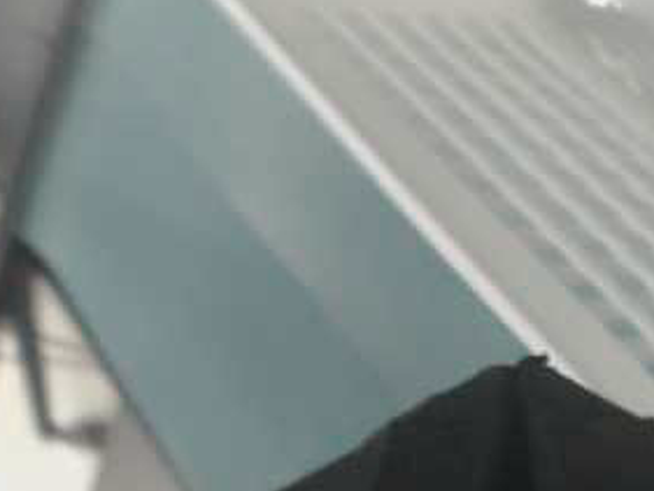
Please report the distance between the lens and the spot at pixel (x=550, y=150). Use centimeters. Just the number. 41.3
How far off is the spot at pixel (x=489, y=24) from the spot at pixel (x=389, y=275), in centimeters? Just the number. 12.0
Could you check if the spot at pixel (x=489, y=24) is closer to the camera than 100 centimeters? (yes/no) yes
